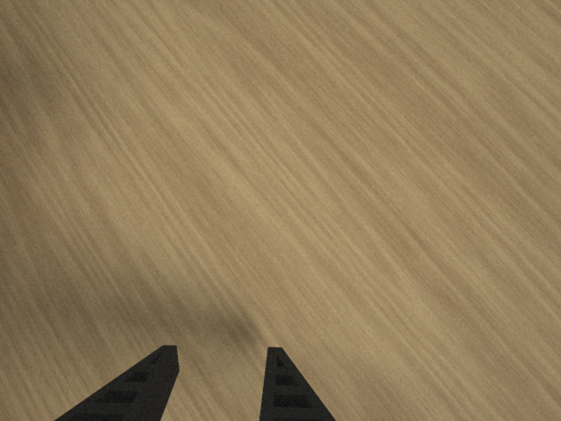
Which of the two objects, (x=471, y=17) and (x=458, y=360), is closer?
(x=458, y=360)

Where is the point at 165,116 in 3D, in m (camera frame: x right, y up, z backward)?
(-0.047, 0.039, -0.141)

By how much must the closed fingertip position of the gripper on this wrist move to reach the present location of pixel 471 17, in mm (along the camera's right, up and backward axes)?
(93, 123, -25)

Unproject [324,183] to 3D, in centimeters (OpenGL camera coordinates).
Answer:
(1.7, 1.0, -12.9)

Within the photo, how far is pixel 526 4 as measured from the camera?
0.437 feet

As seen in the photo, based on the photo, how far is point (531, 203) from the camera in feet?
0.393

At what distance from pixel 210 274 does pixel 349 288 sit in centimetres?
5.1

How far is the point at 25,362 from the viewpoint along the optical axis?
0.423 feet

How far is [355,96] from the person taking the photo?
0.440 ft

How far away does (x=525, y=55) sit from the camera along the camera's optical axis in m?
0.130

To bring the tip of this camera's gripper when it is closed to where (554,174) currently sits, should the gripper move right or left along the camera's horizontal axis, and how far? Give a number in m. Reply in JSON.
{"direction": "right", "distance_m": 0.114}

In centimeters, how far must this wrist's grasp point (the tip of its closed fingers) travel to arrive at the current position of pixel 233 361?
1.3

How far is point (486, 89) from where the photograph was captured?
0.129 m

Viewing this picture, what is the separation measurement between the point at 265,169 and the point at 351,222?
38 mm

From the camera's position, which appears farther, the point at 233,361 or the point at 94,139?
the point at 94,139

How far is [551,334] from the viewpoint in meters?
0.112

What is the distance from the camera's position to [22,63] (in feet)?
0.505

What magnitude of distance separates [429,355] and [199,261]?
3.39 inches

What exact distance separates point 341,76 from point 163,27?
8.0 centimetres

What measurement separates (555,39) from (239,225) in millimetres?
138

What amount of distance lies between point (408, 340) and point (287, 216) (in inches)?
2.34

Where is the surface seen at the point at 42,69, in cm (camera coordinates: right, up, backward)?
(-10.5, 6.2, -15.2)

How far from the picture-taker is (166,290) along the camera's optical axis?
12.8 cm
